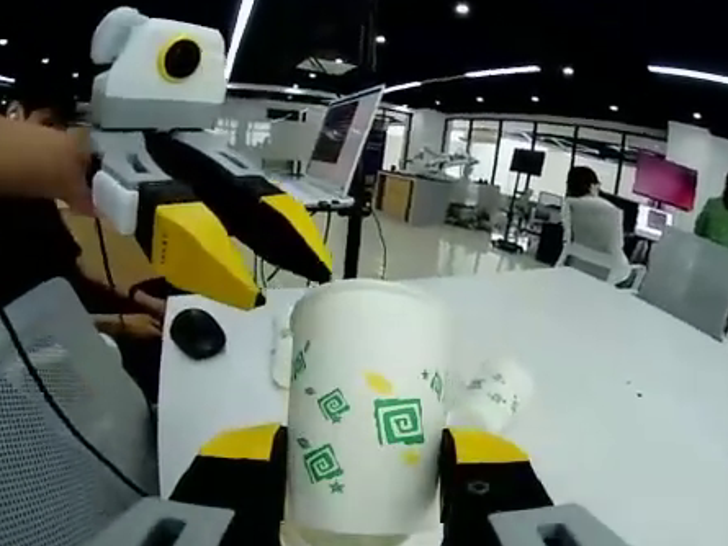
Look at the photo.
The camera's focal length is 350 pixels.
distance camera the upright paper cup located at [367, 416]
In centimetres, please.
9.1 centimetres, roughly.
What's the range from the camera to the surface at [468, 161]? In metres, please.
The surface at [468, 161] sits about 4.898 metres away.
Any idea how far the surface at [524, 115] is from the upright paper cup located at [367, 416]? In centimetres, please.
~607.0 centimetres
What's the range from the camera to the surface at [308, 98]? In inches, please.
The depth is 212.9 inches.
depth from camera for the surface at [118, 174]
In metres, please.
Its depth is about 0.111 metres.
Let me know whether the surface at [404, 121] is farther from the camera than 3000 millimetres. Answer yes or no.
yes
